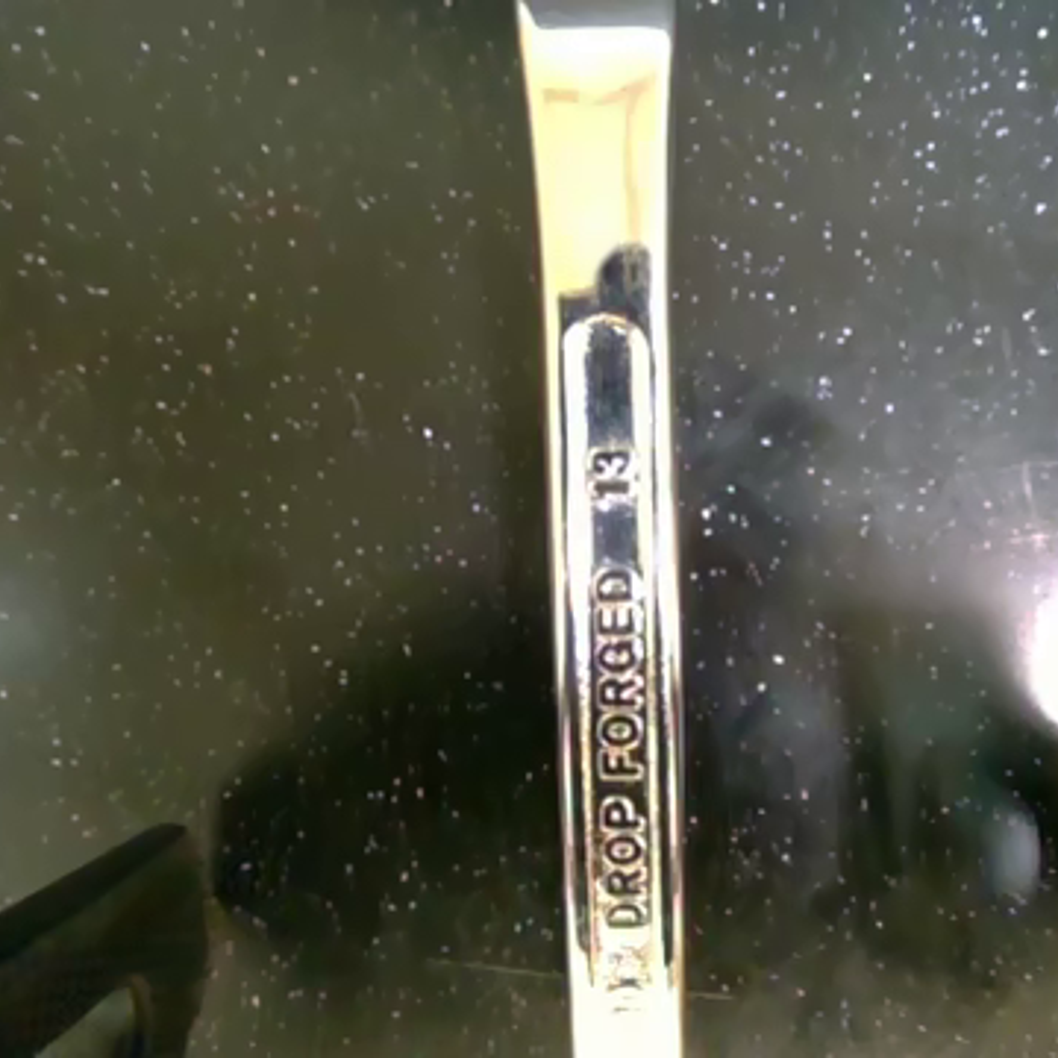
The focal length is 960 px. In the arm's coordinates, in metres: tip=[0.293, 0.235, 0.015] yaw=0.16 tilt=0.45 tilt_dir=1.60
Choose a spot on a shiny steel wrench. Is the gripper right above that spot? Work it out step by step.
Shiny steel wrench: at (615, 592)
Spot straight below the gripper: (650, 883)
Gap right in the image ≈ -0.003 m
Gap up in the image ≈ 0.030 m
Image right, in the arm's axes = (cos(yaw), sin(yaw)) = (cos(0.16), sin(0.16)) = (0.987, 0.159)
Image up, in the arm's axes = (-sin(yaw), cos(yaw)) = (-0.159, 0.987)
Move = gap right * image right + gap up * image up = -0.003 * (0.987, 0.159) + 0.030 * (-0.159, 0.987) = (-0.008, 0.029) m
Target = tip + move = (0.293, 0.235) + (-0.008, 0.029) = (0.285, 0.264) m
Distance to move = sqrt((-0.008)^2 + 0.029^2) = 0.030 m
Lined up (within 0.02 m)? 0.030 >= 0.02, so no
